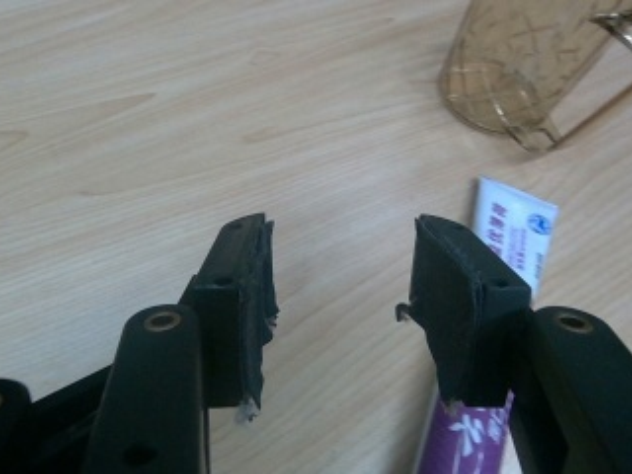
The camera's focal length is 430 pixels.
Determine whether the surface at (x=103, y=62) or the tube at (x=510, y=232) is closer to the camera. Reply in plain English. The tube at (x=510, y=232) is the nearer one.
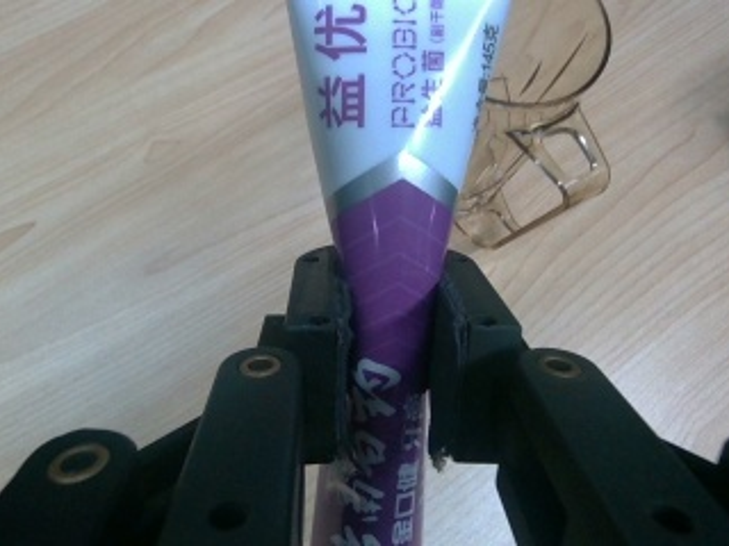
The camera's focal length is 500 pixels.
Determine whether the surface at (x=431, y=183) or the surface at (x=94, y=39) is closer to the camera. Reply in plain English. The surface at (x=431, y=183) is the nearer one.
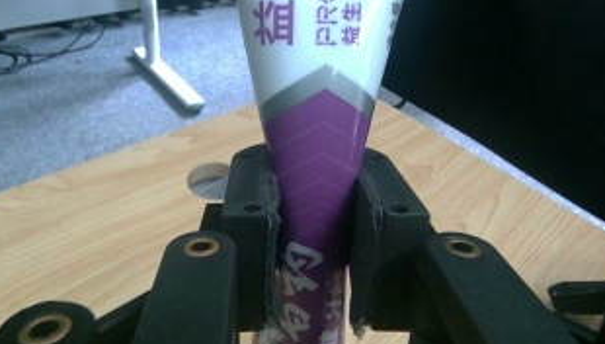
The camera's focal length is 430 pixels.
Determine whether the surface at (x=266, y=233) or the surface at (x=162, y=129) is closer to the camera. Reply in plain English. The surface at (x=266, y=233) is the nearer one.
